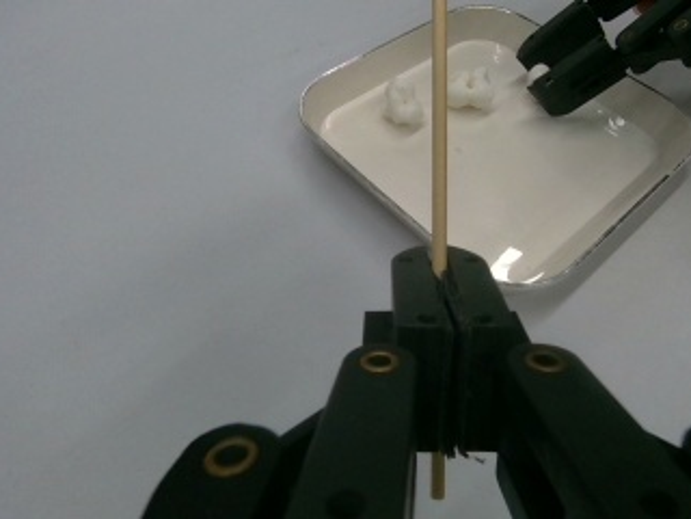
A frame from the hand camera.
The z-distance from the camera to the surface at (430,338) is 7.7 cm.
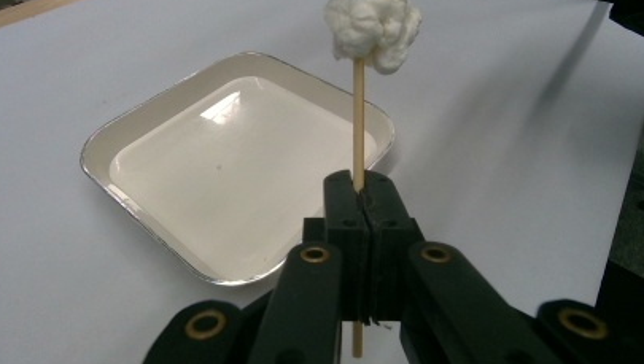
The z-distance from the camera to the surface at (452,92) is 27.2 cm.
